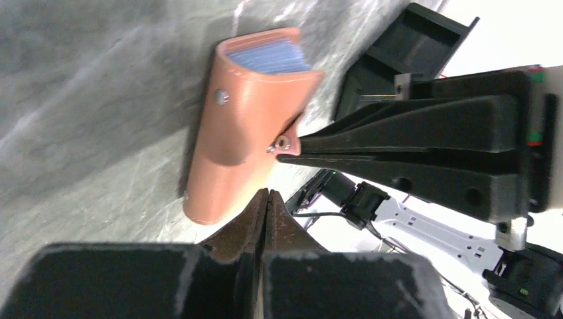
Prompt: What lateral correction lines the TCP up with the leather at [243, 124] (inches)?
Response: From here, 0.5 in to the left.

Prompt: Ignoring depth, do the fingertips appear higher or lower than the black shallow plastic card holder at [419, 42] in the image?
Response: The fingertips are lower in the image.

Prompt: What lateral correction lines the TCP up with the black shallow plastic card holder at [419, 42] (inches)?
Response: From here, 6.3 in to the right.

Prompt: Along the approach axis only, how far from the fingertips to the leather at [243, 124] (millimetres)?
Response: The leather at [243, 124] is 21 mm ahead.

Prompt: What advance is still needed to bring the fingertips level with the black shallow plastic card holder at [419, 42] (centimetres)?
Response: 22.8 cm ahead.

